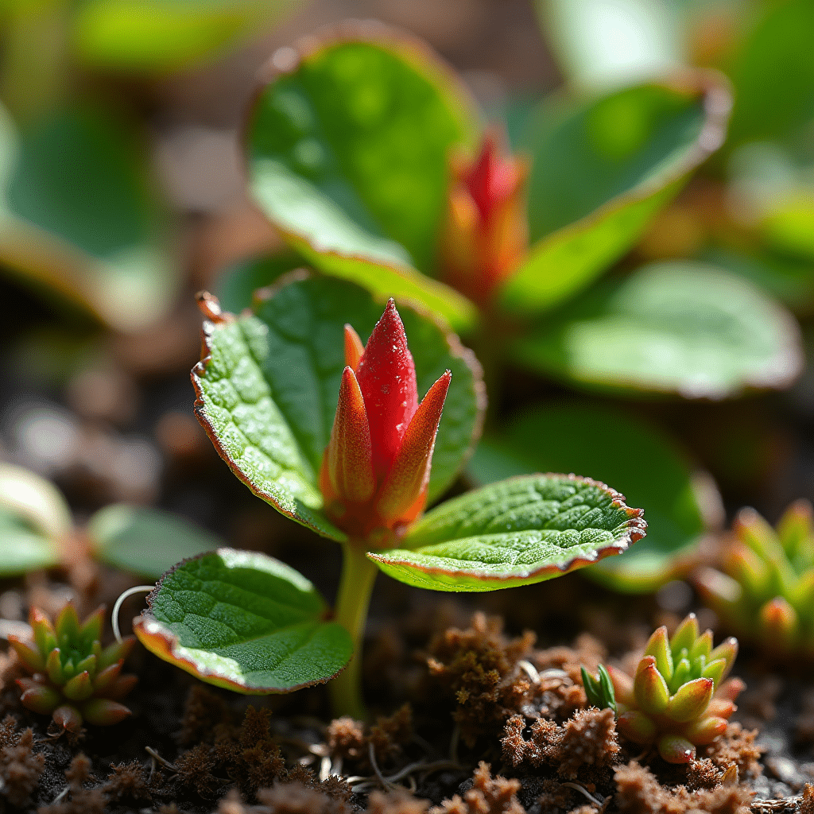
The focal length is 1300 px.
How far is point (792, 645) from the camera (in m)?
0.100
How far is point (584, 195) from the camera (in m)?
0.117
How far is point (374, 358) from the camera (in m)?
0.083
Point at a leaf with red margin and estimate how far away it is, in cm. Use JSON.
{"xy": [514, 535], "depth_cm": 8.3}
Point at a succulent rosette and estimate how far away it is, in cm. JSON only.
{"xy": [678, 691], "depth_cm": 8.5}
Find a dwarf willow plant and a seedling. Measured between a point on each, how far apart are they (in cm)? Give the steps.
Dwarf willow plant: at (514, 229), depth ≈ 11.2 cm
Seedling: at (354, 485), depth ≈ 8.4 cm
Offset in the image plane ≈ 2.4 cm
Depth offset = 11.2 − 8.4 = 2.8 cm
Straight-line distance = √(offset in the image plane² + depth offset²) = √(2.4² + 2.8²) = 3.7 cm
